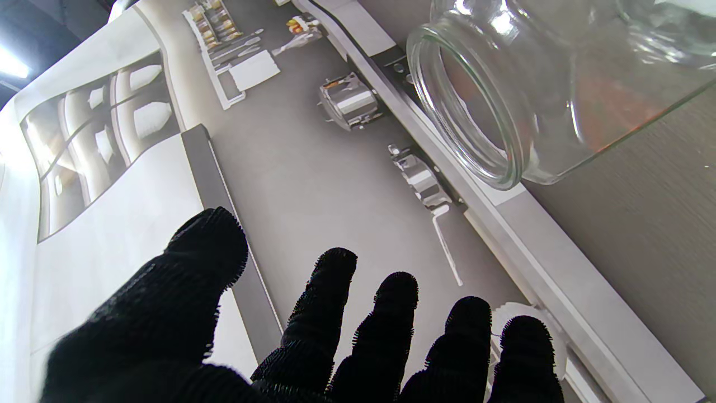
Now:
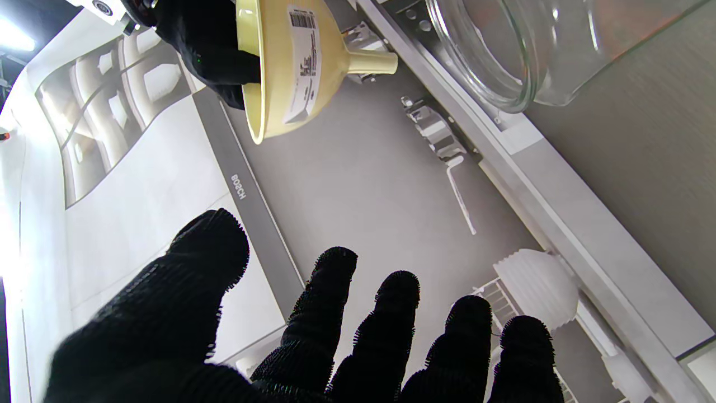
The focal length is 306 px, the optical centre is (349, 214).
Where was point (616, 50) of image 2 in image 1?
[602, 143]
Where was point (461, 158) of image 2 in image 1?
[446, 207]
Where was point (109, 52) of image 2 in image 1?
[101, 88]
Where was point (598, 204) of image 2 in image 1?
[581, 257]
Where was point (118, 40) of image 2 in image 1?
[112, 76]
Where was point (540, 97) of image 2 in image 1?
[526, 175]
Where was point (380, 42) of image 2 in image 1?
[369, 92]
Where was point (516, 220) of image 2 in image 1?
[502, 272]
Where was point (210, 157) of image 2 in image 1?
[194, 196]
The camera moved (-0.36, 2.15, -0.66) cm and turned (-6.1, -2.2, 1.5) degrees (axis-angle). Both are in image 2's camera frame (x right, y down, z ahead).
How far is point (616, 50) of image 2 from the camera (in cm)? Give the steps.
Same point in image 1: (602, 143)
Lens distortion: small
With the camera's turn undone = (602, 143) rotated by (6.1, 2.2, -1.5) degrees = (629, 97)
Shift in y = 97 - 50 = 47 px
Pixels from centre = 97 - 214 = -117 px
Depth = (focal length * move down - pixels from centre * move ahead) / shift = (306 * 2.15 - (-117) * (-0.66)) / 47 = (657.9 - 77.22) / 47 = 580.68 / 47 = 12.4 cm
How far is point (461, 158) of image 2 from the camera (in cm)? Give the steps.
Same point in image 1: (446, 207)
Lens distortion: small
With the camera's turn undone = (446, 207) rotated by (6.1, 2.2, -1.5) degrees = (459, 171)
Shift in y = 171 - 158 = 13 px
Pixels from centre = 171 - 214 = -43 px
Depth = (focal length * move down - pixels from centre * move ahead) / shift = (306 * 2.15 - (-43) * (-0.66)) / 13 = (657.9 - 28.38) / 13 = 629.52 / 13 = 48.4 cm
